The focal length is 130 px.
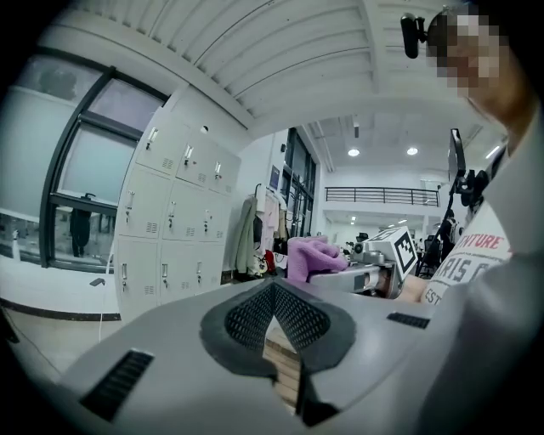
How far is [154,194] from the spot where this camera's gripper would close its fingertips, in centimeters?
101.9

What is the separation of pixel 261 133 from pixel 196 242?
6.442ft

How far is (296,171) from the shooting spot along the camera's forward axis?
4428 millimetres

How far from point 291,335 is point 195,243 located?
1.14m

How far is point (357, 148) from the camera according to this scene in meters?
4.78

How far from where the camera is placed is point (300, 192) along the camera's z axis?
185.21 inches

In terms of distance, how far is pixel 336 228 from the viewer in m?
6.97

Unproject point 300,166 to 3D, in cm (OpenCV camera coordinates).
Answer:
(106.8, -195.5, 475.6)

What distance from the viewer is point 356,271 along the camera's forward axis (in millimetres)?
146

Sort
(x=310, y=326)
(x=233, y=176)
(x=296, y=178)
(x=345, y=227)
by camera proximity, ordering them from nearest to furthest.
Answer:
1. (x=310, y=326)
2. (x=233, y=176)
3. (x=296, y=178)
4. (x=345, y=227)

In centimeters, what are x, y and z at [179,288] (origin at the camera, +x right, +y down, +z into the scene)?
(-77.3, 59.4, 84.5)

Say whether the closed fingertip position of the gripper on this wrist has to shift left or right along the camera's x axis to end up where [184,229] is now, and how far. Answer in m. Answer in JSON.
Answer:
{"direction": "left", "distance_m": 0.707}

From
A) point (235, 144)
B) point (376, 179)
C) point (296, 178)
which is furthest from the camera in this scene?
point (376, 179)

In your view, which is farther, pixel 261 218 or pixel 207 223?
pixel 261 218

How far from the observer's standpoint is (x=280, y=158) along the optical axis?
2.87 meters

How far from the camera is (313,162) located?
233.63 inches

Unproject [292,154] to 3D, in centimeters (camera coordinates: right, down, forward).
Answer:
(65.9, -210.1, 400.7)

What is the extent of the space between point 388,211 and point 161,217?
24.530 feet

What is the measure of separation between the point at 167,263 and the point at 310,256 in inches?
42.90

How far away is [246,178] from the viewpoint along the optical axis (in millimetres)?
2057

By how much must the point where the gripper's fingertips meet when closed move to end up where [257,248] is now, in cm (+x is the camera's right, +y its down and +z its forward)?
(-23.7, 42.7, 179.4)

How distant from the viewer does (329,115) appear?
1293mm

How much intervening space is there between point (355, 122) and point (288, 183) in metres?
3.39

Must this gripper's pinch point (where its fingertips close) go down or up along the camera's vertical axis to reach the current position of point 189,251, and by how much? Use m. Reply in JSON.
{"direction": "down", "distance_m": 0.230}

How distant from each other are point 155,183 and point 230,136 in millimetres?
1430

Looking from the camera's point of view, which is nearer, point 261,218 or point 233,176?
point 233,176

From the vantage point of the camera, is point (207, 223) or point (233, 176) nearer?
point (207, 223)
